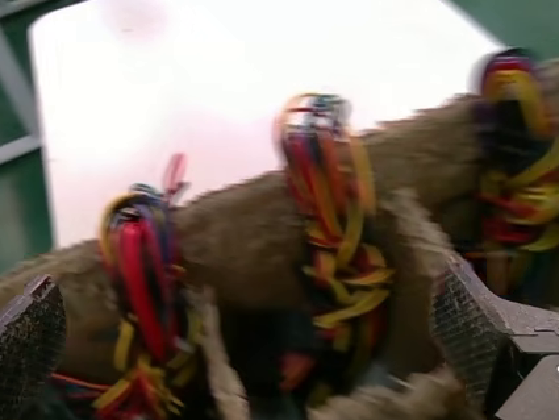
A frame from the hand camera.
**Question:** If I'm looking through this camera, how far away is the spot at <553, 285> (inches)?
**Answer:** 11.0 in

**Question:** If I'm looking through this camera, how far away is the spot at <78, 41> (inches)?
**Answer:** 35.5 in

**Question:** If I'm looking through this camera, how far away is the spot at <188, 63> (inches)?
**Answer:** 32.1 in

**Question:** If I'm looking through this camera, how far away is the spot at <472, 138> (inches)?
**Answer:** 10.4 in

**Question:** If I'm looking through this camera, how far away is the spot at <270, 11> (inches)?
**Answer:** 34.2 in

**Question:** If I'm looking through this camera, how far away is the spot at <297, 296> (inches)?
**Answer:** 10.8 in

